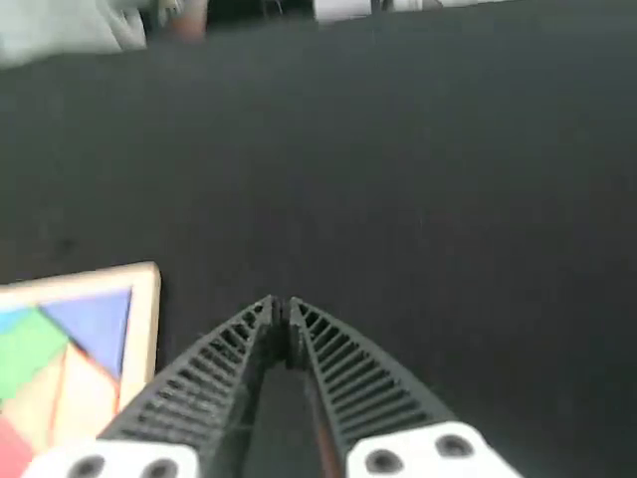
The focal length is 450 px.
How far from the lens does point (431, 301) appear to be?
19.9cm

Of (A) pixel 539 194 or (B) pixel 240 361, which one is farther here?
(A) pixel 539 194

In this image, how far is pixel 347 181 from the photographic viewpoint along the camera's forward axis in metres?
0.243

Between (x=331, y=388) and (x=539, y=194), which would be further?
(x=539, y=194)

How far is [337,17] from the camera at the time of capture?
339 millimetres

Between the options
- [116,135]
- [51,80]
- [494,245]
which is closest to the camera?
[494,245]

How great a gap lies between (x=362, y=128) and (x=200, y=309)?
0.461ft

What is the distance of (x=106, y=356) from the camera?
0.190m

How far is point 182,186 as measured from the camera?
250mm

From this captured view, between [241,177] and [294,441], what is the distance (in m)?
0.139

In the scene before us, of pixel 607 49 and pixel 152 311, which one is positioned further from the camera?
pixel 607 49

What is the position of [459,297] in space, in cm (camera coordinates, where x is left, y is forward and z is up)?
(-6.5, 19.9, -2.9)

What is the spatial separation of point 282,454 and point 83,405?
8.1 cm

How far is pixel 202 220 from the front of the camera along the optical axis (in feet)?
0.769

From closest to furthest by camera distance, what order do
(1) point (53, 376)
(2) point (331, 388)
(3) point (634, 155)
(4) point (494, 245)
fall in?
(2) point (331, 388) < (1) point (53, 376) < (4) point (494, 245) < (3) point (634, 155)

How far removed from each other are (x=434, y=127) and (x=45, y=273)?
22.2 cm

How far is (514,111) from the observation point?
0.271 meters

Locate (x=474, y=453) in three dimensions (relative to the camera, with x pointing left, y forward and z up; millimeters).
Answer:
(-26, 74, -36)

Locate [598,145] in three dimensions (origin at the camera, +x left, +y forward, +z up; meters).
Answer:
(-0.157, 0.249, 0.047)

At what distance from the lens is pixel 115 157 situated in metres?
0.267

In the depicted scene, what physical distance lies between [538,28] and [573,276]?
0.663ft

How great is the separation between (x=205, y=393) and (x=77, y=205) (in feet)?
0.642

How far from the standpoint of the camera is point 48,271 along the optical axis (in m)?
0.223
